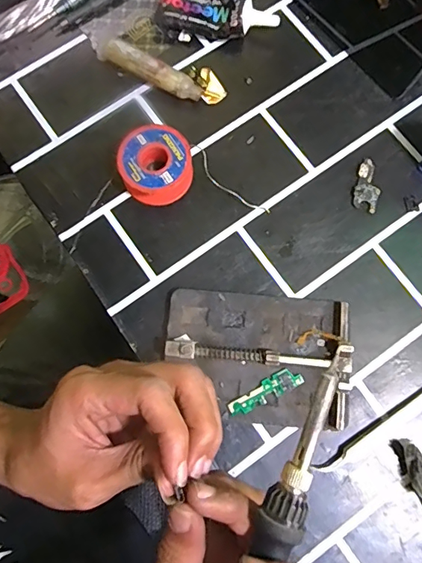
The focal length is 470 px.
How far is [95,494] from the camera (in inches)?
9.07

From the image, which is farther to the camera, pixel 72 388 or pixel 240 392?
pixel 240 392

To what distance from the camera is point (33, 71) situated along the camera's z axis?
15.06 inches

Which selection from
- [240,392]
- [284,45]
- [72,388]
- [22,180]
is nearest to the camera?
[72,388]

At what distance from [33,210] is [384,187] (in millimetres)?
615

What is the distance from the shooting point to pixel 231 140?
0.374m

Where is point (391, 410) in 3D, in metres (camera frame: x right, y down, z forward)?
(0.125, 0.089, 0.328)

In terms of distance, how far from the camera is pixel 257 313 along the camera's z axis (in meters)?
0.337

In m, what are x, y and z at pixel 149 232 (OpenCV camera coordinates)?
(-0.047, -0.038, 0.358)

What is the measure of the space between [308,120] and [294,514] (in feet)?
0.962

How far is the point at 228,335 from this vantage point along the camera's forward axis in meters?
0.334

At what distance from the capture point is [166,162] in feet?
1.117

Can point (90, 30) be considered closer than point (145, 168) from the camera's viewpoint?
No

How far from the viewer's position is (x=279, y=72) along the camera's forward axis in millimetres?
390

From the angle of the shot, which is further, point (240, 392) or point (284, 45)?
point (284, 45)

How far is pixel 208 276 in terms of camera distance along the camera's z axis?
0.351 metres

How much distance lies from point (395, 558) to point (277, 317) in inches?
6.81

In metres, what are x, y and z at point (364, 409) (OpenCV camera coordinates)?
(0.107, 0.089, 0.330)

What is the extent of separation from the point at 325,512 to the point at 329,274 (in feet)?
0.535

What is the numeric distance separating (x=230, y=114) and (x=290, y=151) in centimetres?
5.7

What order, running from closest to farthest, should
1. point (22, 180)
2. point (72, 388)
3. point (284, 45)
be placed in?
point (72, 388), point (22, 180), point (284, 45)

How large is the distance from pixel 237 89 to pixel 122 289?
189 millimetres

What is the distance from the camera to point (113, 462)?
237mm
